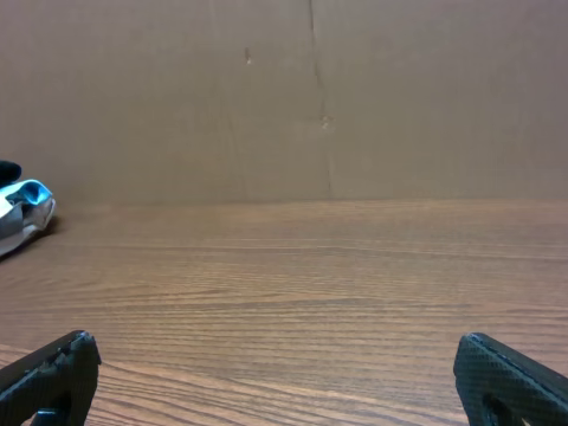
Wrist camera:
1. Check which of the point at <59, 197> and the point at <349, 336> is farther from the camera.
point at <59, 197>
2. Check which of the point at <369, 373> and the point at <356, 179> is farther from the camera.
point at <356, 179>
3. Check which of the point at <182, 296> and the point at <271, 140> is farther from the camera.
point at <271, 140>
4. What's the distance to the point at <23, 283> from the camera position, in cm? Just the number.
52.5
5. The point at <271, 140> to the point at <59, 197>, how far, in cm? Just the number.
49.2
